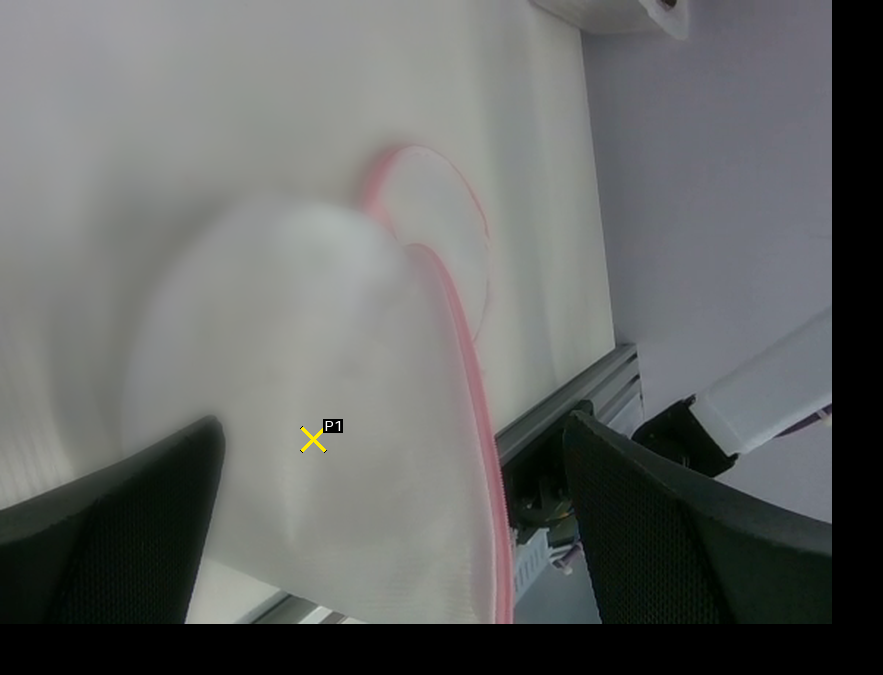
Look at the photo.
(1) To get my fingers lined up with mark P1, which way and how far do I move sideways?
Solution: 2.6 cm left
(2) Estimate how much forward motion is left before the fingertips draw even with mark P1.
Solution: 2.4 cm
